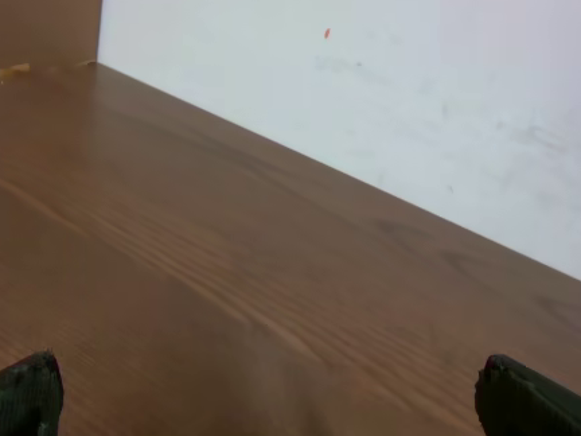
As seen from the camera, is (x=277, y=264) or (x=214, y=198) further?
(x=214, y=198)

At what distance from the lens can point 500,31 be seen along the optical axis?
505 millimetres

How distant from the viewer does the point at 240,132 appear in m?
0.639

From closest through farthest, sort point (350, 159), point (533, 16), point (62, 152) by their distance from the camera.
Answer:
point (62, 152) < point (533, 16) < point (350, 159)

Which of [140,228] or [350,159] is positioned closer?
[140,228]

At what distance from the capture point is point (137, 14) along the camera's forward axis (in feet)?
2.103

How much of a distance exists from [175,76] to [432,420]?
1.882 feet

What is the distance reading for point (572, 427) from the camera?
69 mm

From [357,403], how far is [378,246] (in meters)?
0.217

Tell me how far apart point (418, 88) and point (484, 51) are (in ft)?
0.268

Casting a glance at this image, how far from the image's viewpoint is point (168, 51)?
2.129ft

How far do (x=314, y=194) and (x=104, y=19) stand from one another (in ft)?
1.430

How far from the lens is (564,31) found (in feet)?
1.594

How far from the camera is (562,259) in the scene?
58.2cm

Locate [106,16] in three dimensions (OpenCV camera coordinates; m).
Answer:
(-0.283, -0.309, 0.658)

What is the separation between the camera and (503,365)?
0.088 m

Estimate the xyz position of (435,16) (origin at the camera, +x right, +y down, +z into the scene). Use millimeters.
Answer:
(169, -236, 520)

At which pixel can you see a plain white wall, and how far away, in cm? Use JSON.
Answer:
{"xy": [444, 89], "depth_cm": 54.9}
